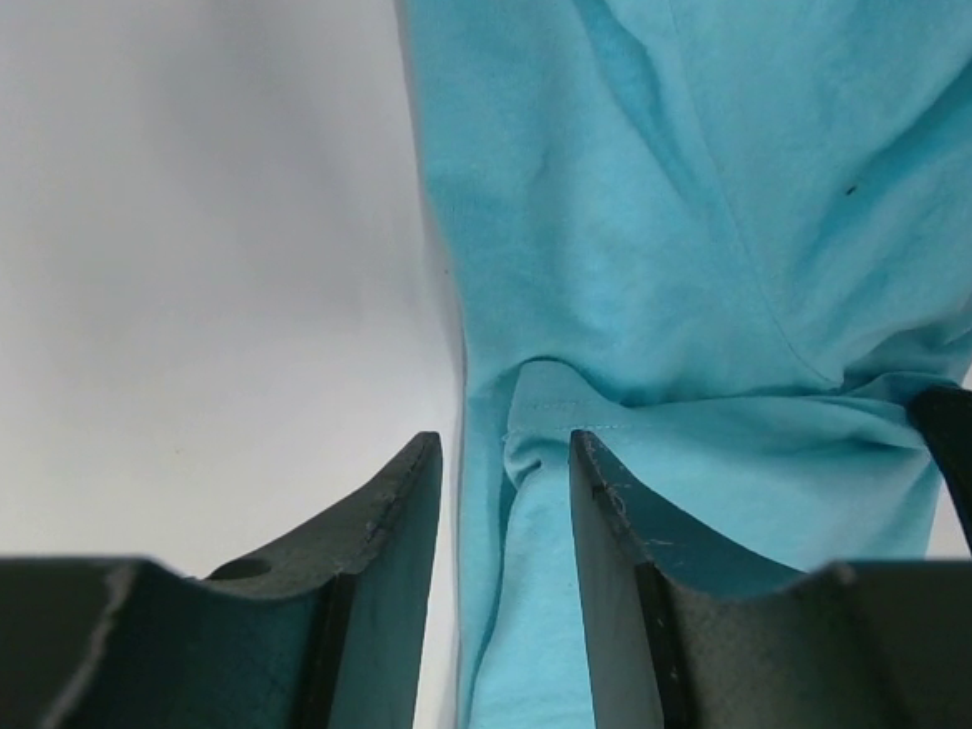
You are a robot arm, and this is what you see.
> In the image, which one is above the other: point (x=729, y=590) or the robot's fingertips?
The robot's fingertips
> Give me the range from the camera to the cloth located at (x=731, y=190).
168mm
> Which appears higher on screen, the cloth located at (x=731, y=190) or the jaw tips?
The cloth located at (x=731, y=190)
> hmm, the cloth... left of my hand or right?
Right
